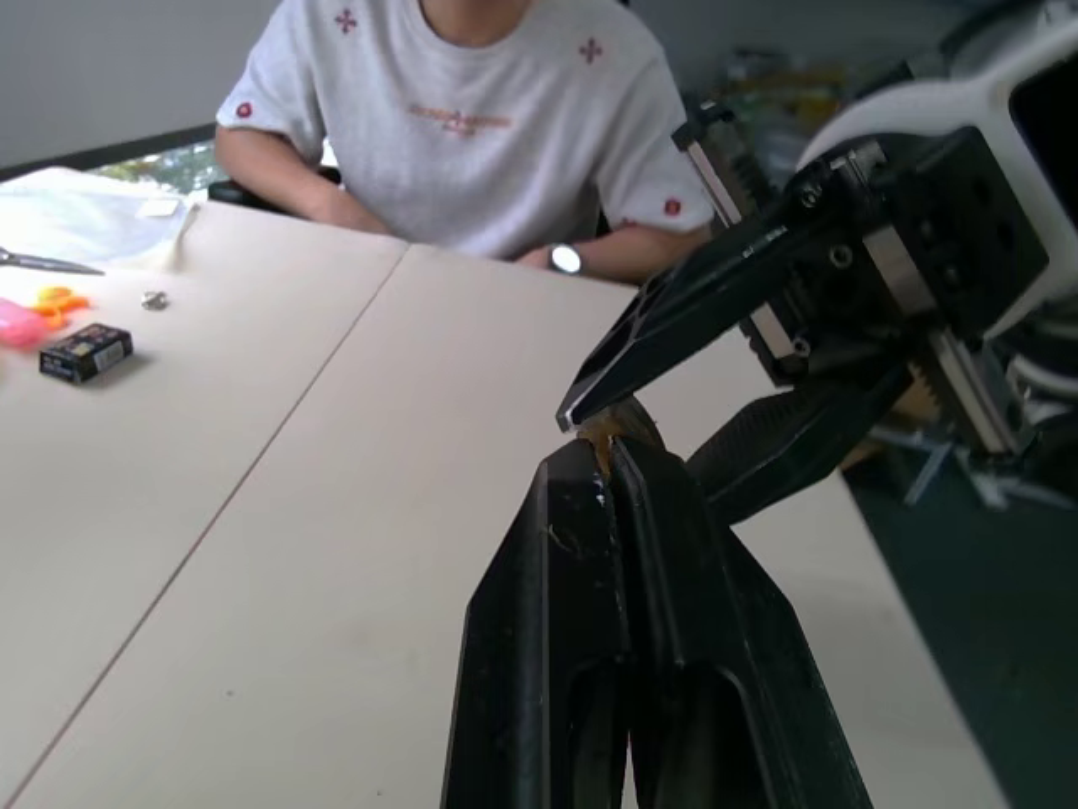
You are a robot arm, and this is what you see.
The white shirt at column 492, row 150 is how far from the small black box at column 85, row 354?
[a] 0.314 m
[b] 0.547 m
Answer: [b] 0.547 m
